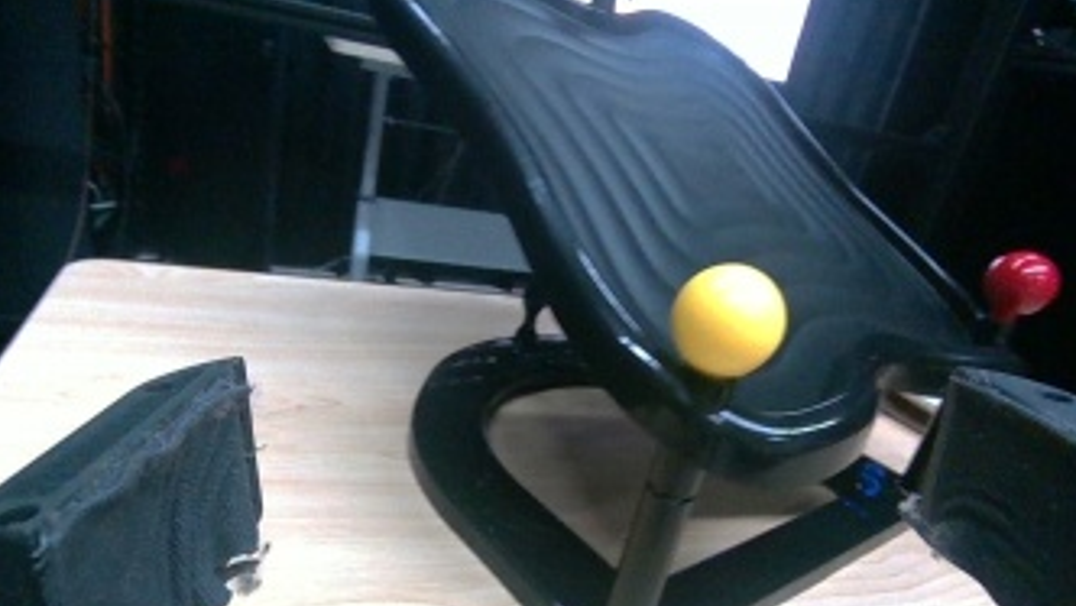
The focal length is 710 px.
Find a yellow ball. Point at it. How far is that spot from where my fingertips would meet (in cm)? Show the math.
Where the fingertips would meet: pixel (585, 413), depth ≈ 11.4 cm
Yellow ball: pixel (727, 319), depth ≈ 18.8 cm
Forward = object depth − fingertip depth = 18.8 − 11.4 = 7.4 cm
Right of the fingertips ≈ 4.4 cm
Down from the fingertips ≈ -2.0 cm
Straight-line distance = √(forward² + right² + down²) = √(7.4² + 4.4² + (-2.0)²) = 8.8 cm
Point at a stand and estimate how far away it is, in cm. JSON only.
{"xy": [552, 562], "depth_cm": 28.3}
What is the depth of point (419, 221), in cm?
180.7
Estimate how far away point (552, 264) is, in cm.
23.3
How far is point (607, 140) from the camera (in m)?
0.302
